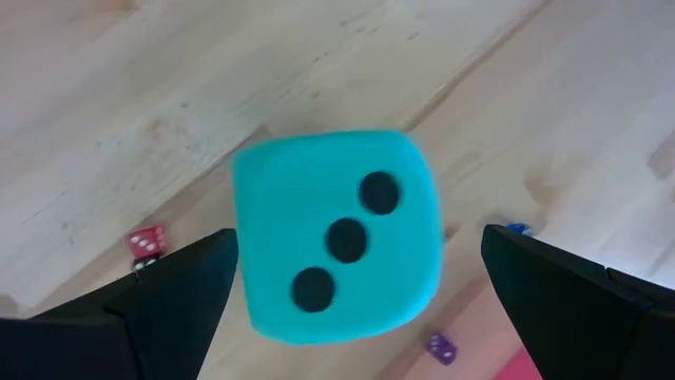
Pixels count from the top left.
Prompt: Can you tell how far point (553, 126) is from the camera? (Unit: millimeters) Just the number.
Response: 241

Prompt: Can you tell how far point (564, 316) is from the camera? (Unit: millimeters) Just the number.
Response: 75

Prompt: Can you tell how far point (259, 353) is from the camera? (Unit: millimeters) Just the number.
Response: 199

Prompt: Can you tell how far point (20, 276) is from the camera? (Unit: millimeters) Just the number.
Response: 172

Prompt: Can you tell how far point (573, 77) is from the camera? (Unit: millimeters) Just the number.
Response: 244

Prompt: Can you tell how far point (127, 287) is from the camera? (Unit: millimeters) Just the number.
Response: 68

